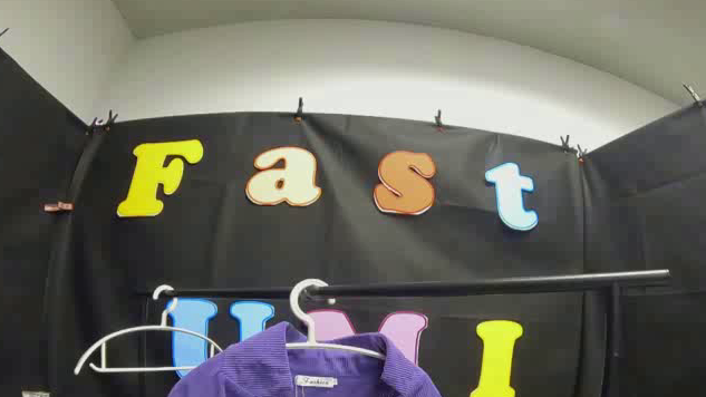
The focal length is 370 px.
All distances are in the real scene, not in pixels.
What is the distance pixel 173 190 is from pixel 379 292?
88.7cm

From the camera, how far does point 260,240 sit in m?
0.989

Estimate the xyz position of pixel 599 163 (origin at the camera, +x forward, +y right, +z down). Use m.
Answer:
(1.228, 1.004, -0.231)

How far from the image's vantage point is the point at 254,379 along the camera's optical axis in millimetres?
352

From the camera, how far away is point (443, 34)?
2.066 meters

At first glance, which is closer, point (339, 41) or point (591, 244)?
point (591, 244)

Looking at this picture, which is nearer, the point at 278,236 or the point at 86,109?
the point at 278,236

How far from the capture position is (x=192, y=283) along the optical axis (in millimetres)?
907

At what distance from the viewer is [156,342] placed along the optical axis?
81.6 centimetres

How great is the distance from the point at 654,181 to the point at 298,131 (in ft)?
4.088

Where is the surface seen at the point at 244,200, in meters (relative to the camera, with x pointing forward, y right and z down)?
(1.048, -0.325, -0.004)

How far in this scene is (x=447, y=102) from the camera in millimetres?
1495

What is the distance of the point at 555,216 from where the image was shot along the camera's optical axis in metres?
1.143

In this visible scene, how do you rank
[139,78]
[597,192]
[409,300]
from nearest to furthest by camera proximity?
[409,300] < [597,192] < [139,78]

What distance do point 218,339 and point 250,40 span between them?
171.1 cm

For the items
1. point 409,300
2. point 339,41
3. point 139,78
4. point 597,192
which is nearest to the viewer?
point 409,300

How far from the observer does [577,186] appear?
4.058ft

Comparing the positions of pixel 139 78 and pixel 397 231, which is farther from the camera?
pixel 139 78

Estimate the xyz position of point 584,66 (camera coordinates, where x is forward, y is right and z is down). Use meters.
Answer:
(2.221, 1.766, -1.331)

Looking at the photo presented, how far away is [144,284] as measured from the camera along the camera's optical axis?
2.927 ft

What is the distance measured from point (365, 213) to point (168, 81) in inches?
49.65

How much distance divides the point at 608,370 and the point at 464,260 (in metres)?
0.644

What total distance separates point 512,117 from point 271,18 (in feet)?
5.251
